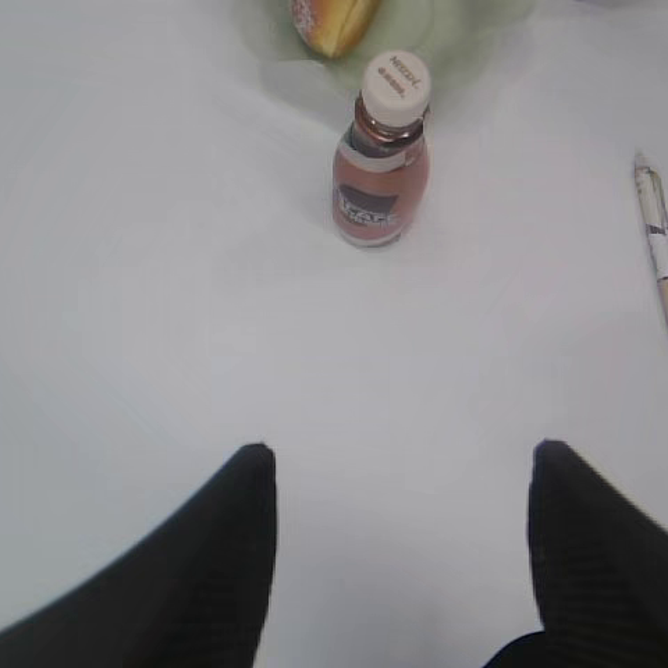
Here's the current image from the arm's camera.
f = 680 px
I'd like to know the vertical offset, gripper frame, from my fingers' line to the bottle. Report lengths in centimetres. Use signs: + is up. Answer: +1.8
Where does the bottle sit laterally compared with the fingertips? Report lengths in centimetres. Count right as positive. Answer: -0.8
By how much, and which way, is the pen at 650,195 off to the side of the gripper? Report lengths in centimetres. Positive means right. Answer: +18.3
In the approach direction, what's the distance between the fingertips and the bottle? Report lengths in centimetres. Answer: 26.5
